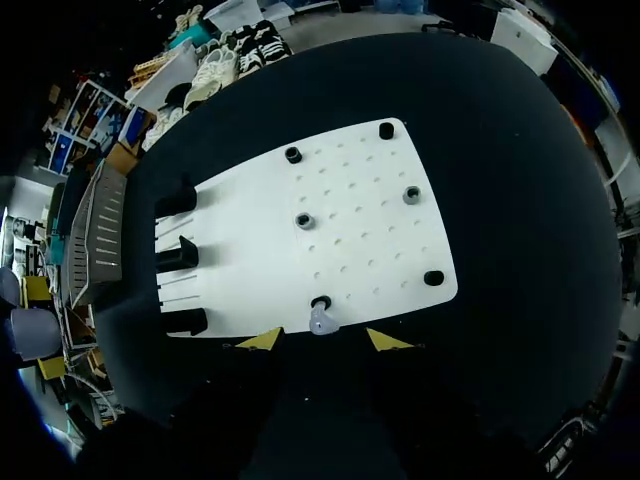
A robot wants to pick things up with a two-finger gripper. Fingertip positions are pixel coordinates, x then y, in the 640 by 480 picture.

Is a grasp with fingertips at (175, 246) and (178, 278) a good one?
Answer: Yes

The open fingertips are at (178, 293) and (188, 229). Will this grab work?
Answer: Yes

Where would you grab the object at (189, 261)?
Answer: [[183, 228], [193, 291]]

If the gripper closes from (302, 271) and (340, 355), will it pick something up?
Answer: Yes

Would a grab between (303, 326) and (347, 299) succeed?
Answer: Yes

